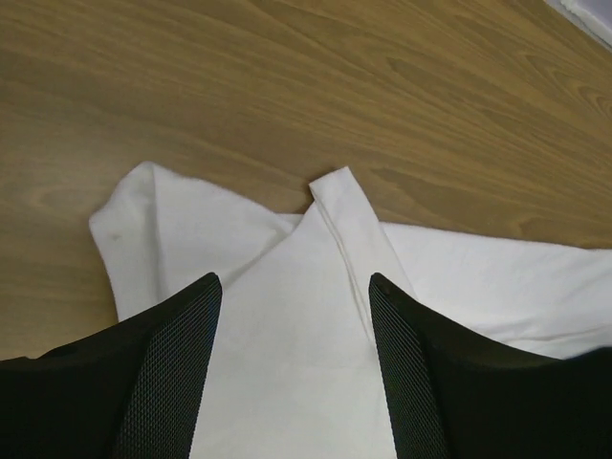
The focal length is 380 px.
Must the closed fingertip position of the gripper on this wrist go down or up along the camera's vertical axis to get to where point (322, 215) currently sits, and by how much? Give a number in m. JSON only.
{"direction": "up", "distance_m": 0.032}

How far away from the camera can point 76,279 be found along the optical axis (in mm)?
226

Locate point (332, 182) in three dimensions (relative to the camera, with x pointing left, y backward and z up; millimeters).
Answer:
(-18, -280, 39)

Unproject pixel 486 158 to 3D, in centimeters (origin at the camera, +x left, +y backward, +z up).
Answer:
(-17.2, -36.1, 7.4)

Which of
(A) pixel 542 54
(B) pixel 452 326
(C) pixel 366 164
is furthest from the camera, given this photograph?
(A) pixel 542 54

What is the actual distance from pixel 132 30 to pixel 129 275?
15.4 centimetres

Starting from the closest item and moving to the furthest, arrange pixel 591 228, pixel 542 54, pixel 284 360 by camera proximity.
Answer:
1. pixel 284 360
2. pixel 542 54
3. pixel 591 228

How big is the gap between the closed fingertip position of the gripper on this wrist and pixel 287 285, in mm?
122

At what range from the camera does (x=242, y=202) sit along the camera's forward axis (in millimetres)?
254

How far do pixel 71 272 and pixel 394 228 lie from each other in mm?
236

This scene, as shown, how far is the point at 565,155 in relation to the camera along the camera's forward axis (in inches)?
16.17

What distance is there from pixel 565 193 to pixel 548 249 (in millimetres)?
72

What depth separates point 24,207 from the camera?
213 mm

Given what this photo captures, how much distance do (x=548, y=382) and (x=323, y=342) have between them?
25.0cm

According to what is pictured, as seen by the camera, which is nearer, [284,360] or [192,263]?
[192,263]

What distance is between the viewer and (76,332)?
0.227 metres

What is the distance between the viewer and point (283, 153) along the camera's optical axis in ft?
0.907

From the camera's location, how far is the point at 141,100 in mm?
236

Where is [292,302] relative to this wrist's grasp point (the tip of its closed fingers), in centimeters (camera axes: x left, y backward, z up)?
(0.5, -12.2, -3.1)

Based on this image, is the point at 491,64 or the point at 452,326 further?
the point at 491,64

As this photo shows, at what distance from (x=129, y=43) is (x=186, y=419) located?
22.6 cm

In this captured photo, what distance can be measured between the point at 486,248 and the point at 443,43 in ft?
0.633

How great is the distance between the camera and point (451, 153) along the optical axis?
343mm

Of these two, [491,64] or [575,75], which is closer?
[491,64]

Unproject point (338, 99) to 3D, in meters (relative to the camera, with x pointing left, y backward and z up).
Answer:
(-0.024, -0.293, 0.105)

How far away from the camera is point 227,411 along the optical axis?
25.5 cm

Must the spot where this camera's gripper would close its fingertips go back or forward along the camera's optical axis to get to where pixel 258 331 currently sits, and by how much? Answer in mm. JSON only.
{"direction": "forward", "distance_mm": 112}
